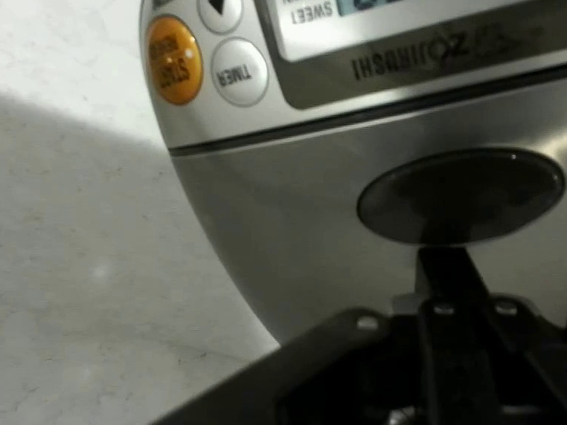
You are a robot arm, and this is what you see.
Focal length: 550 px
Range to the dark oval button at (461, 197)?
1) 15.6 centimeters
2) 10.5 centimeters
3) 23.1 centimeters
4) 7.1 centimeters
1) 15.6 centimeters
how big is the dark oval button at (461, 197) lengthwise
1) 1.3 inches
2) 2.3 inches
2) 2.3 inches
